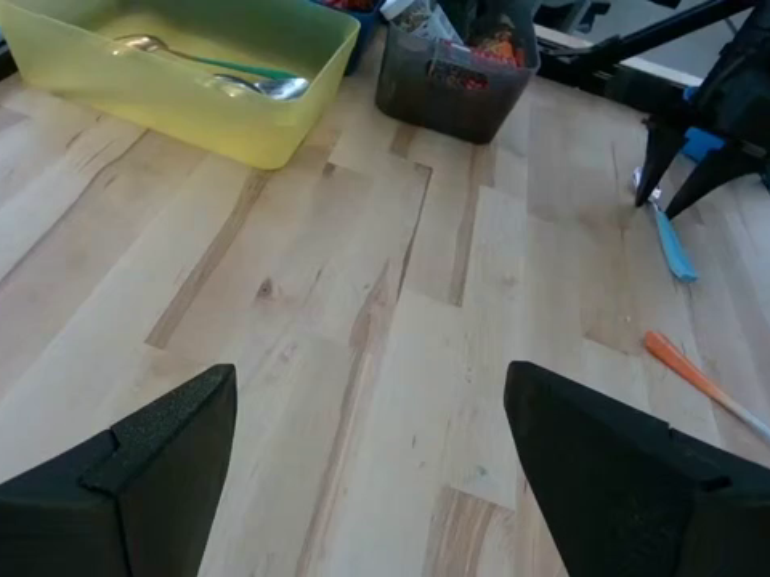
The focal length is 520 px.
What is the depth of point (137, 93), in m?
0.395
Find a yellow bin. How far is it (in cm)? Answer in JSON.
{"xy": [164, 90], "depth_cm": 38.4}
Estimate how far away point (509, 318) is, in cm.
35.9
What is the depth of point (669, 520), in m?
0.063
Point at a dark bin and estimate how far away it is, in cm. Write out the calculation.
Pixel: (462, 112)
Opposite edges: (385, 52), (528, 81)
Size in the image = sqrt((528 - 385)^2 + (81 - 52)^2) = 146 px
True size ≈ 13.0 cm
Distance from the camera = focal length * true size / size in the image = 520 * 13.0 / 146 = 46.3 cm
